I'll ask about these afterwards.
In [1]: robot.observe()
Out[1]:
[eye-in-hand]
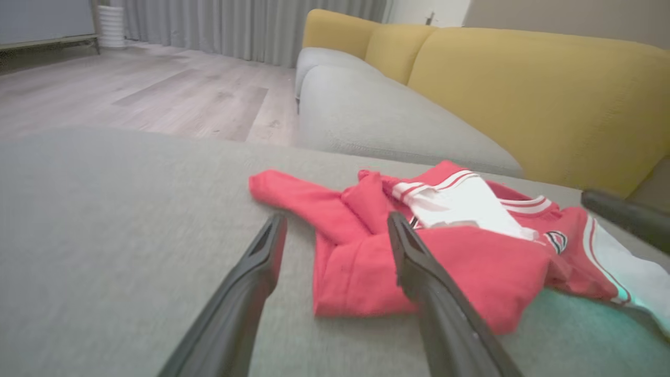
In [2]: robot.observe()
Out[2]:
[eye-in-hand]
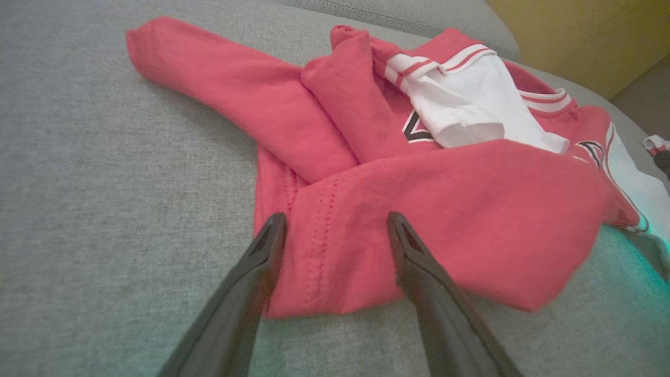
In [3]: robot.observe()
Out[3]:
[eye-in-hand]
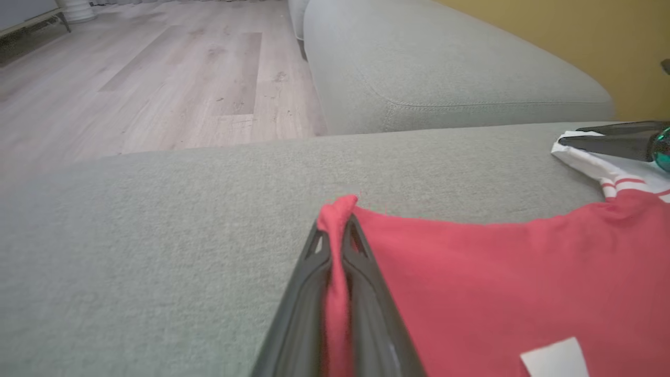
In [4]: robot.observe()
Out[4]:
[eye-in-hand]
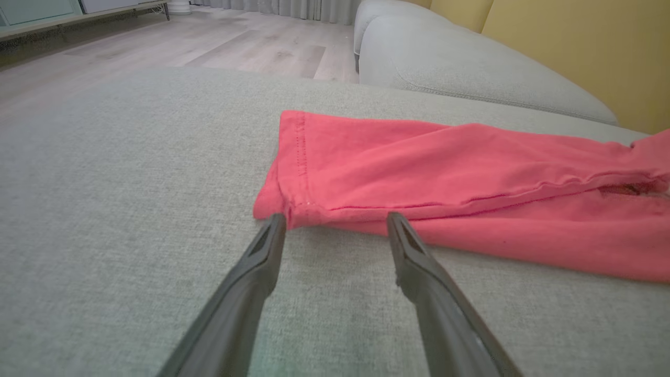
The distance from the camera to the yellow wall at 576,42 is 744 mm.
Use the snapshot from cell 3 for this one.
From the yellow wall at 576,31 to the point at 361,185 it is 814 mm.
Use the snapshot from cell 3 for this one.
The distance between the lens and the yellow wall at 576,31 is 602 mm.
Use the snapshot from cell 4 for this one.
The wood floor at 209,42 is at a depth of 1805 mm.
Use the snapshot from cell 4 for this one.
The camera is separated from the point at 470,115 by 285 mm.
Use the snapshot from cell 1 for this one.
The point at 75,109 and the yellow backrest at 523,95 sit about 1843 mm from each other.
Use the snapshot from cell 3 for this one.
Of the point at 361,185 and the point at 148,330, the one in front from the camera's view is the point at 148,330.
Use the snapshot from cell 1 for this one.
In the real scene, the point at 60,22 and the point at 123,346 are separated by 2674 mm, point to point.
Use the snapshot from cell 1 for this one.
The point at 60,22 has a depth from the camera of 1621 mm.
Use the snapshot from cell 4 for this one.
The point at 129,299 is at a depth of 110 mm.
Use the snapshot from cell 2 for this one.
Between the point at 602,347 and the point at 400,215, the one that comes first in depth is the point at 400,215.
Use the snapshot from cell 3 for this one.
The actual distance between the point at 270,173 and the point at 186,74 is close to 1390 mm.
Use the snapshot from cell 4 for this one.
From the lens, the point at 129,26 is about 1930 mm away.
